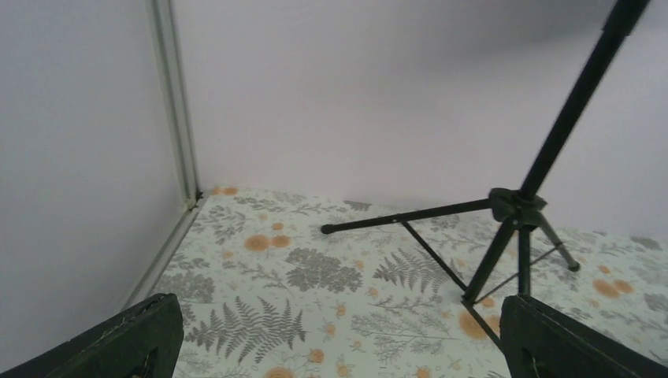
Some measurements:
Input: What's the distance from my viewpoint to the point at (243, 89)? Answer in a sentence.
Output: The range from the camera to the point at (243, 89) is 58.3cm.
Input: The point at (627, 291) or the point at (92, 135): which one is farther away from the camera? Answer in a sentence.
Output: Of the point at (627, 291) and the point at (92, 135), the one farther from the camera is the point at (627, 291).
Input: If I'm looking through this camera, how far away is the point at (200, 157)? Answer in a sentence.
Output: The distance from the camera to the point at (200, 157) is 67.0cm.
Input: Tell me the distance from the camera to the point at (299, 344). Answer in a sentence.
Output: From the viewpoint of this photo, the point at (299, 344) is 44.4cm away.
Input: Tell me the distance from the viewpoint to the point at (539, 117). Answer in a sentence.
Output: Looking through the camera, the point at (539, 117) is about 57.9cm away.
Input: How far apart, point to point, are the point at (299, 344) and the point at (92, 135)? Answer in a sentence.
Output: The straight-line distance between the point at (299, 344) and the point at (92, 135) is 36.1cm.
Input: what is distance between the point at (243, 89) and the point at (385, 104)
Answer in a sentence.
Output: The real-world distance between the point at (243, 89) and the point at (385, 104) is approximately 24.4cm.
